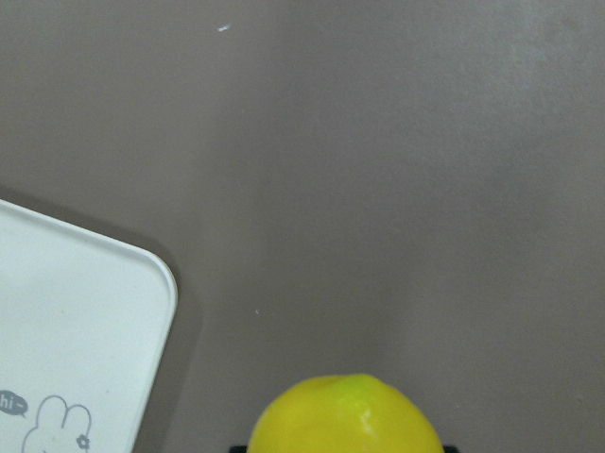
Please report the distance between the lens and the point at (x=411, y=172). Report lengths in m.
0.29 m.
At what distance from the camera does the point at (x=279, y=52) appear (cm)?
30 cm.
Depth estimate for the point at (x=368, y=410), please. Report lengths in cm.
13 cm.
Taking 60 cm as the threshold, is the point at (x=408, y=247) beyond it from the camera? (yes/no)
No.
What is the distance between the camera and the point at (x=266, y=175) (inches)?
12 in.
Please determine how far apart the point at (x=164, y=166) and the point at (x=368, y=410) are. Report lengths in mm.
243 mm.
